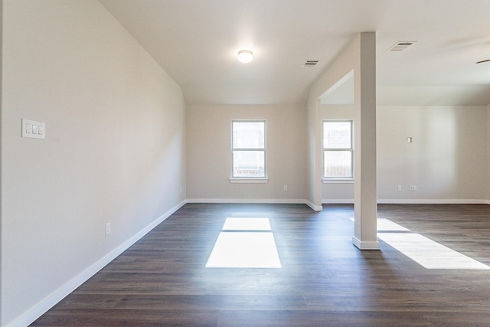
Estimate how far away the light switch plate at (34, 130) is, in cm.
162.9
